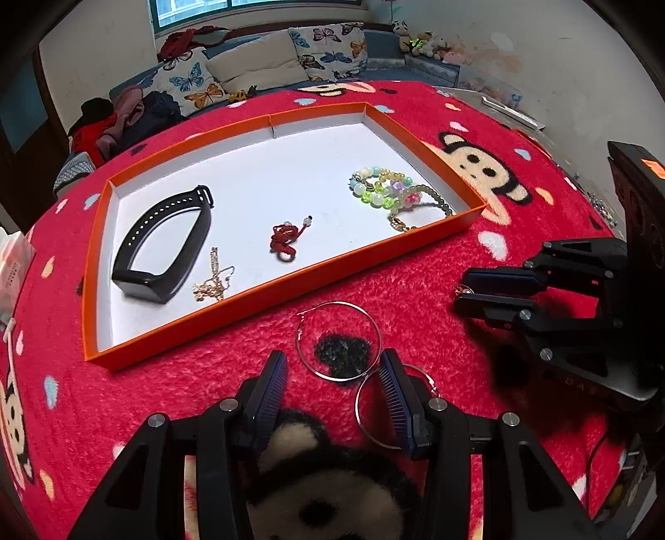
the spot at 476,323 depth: 15.3cm
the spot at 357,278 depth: 16.5cm
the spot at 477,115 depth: 33.1cm
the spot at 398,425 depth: 8.1cm
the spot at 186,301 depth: 14.6cm
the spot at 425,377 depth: 13.5cm
